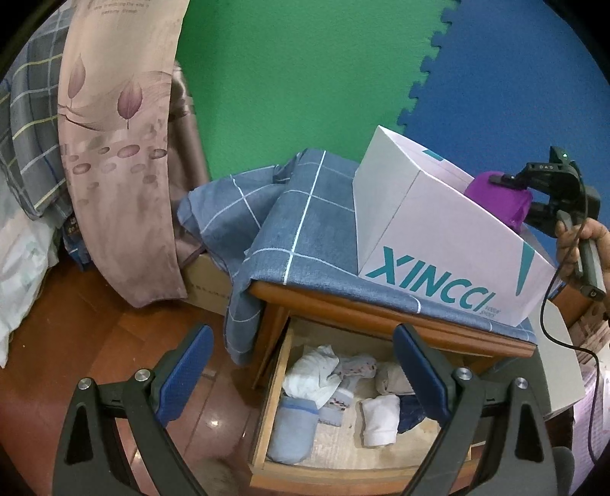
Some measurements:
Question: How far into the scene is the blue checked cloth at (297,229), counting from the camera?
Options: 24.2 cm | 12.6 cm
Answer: 24.2 cm

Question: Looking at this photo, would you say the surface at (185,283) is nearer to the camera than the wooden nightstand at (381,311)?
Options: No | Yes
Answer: No

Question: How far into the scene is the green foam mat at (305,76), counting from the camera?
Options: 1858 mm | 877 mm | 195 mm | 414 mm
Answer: 414 mm

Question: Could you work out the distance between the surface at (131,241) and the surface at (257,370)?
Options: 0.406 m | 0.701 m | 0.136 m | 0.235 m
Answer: 0.406 m

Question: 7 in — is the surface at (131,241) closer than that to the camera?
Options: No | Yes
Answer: No

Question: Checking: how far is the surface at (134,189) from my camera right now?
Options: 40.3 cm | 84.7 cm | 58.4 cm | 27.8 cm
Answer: 40.3 cm

